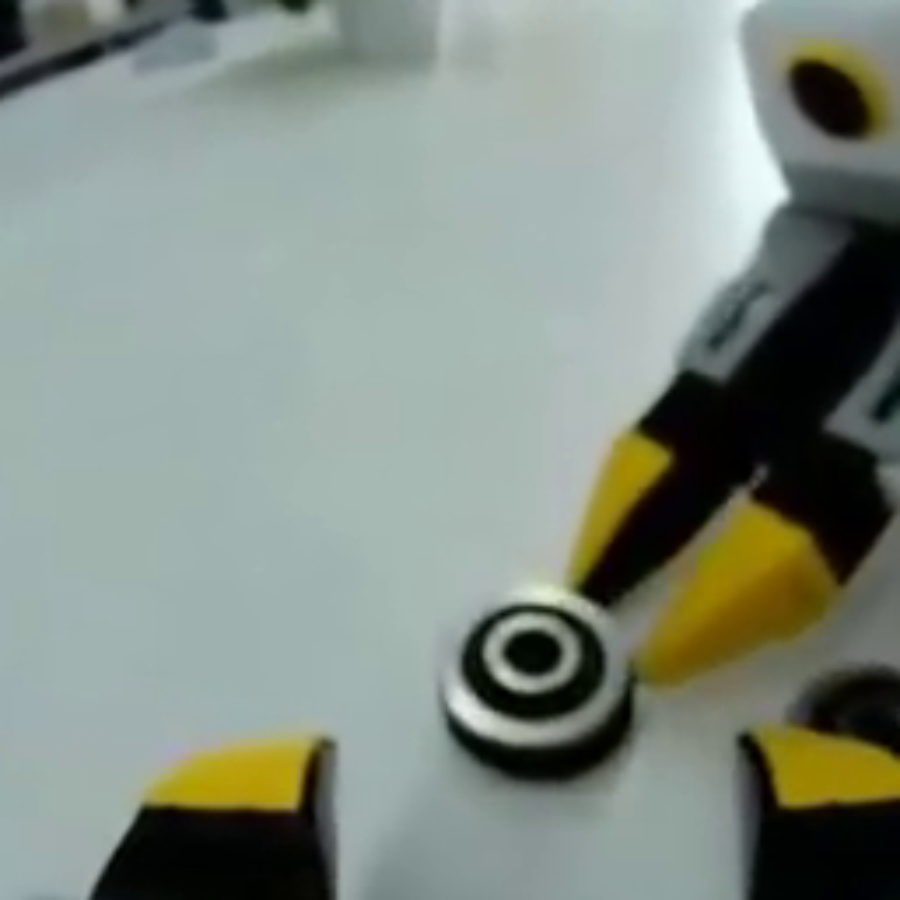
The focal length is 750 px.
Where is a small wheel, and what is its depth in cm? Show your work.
Position in the image: (537, 691)
Edge pixels: (442, 684), (632, 684)
Size in pixels = 632 - 442 = 190 px
Real size ~ 4.0 cm
Distance from the camera = focal length * real size / size in pixels = 750 * 4.0 / 190 = 15.8 cm
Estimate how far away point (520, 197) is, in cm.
40.2
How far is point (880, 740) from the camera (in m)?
0.13
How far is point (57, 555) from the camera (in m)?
0.19
